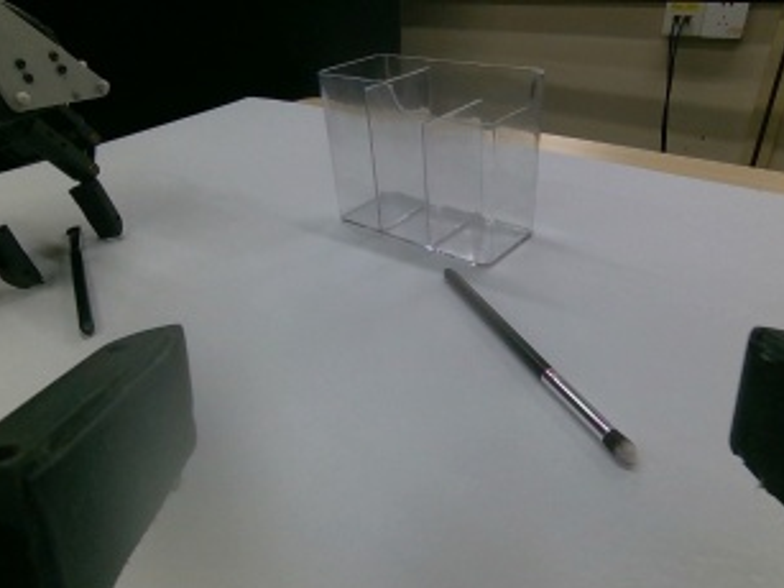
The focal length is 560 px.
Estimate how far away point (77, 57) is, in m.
0.815
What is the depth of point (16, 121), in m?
0.315
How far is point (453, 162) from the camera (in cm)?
30.2
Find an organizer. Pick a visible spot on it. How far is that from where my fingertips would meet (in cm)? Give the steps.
Where the fingertips would meet: at (454, 337), depth: about 11.2 cm
Organizer: at (432, 121), depth: about 29.8 cm
Ahead = object depth - fingertip depth = 29.8 - 11.2 = 18.6 cm
Right of the fingertips: about 0.3 cm
Down from the fingertips: about -10.5 cm
Straight-line distance = sqrt(ahead^2 + right^2 + down^2) = sqrt(18.6^2 + 0.3^2 + (-10.5)^2) = 21.4 cm
